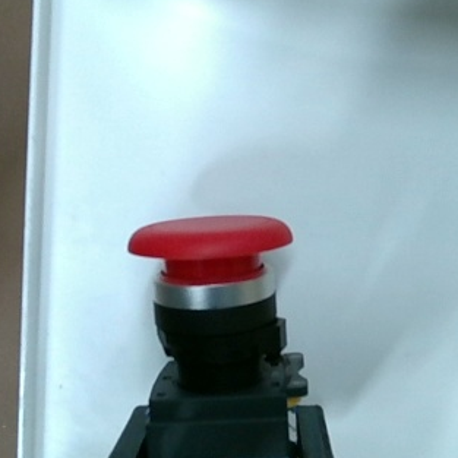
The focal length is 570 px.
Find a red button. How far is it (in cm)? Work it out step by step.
Pixel: (205, 249)
Endpoints: (141, 255), (289, 243)
Size in the image = sqrt((289 - 141)**2 + (255 - 243)**2) = 148 px
Actual size ~ 3.6 cm
Depth = focal length * actual size / size in the image = 570 * 3.6 / 148 = 13.9 cm
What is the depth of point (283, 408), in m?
0.13
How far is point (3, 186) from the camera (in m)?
0.32
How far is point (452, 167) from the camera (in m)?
0.18
